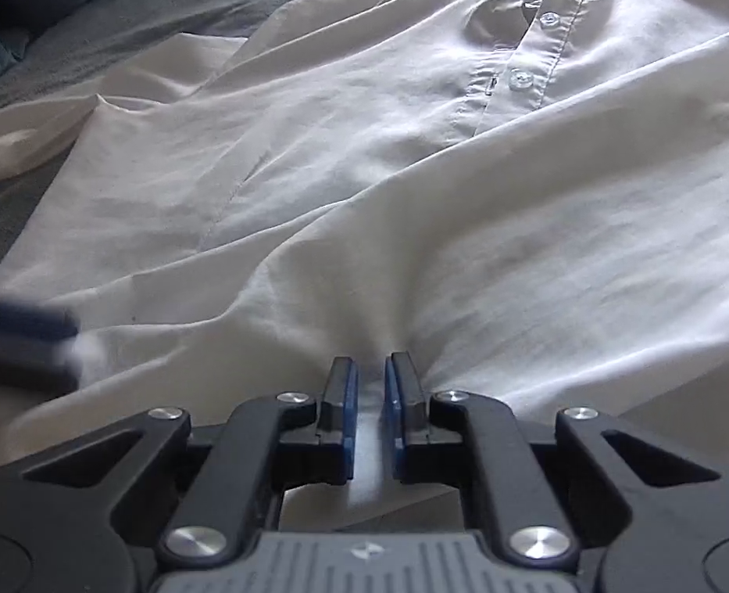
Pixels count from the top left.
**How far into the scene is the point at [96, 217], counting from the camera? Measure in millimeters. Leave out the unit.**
258

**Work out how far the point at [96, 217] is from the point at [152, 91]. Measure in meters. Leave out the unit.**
0.148

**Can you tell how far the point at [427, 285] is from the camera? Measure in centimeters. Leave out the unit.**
16.5

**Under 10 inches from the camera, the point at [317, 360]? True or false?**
true

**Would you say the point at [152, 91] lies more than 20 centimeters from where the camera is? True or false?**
true

